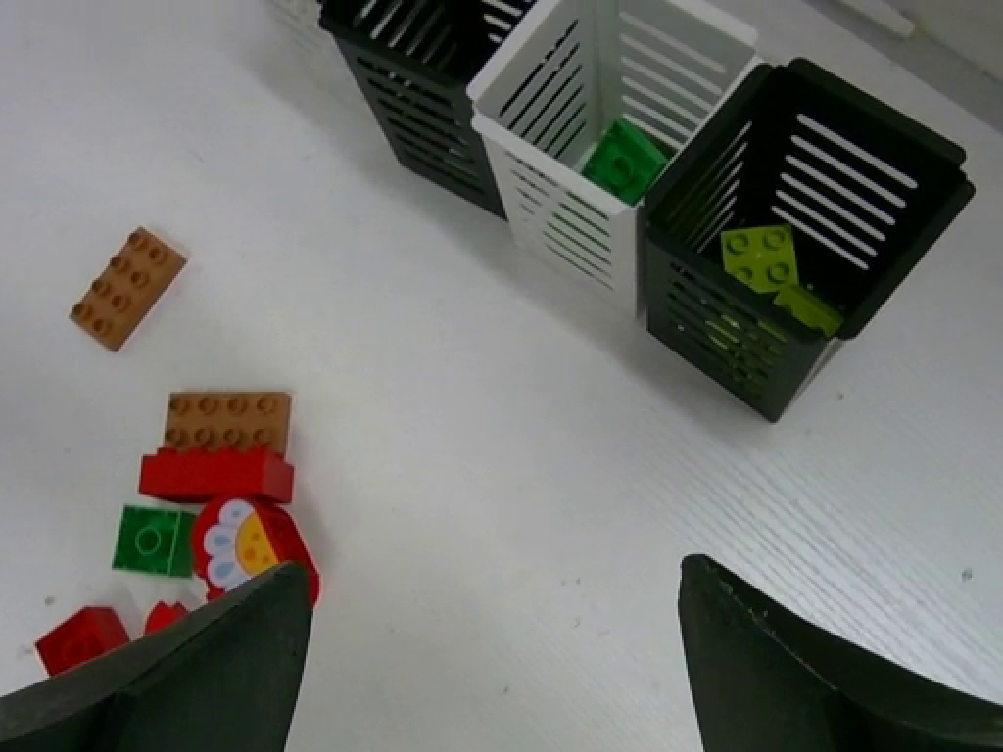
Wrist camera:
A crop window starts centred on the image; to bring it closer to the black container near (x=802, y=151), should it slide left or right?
right
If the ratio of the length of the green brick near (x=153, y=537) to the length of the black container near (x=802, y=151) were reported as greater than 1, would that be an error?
yes
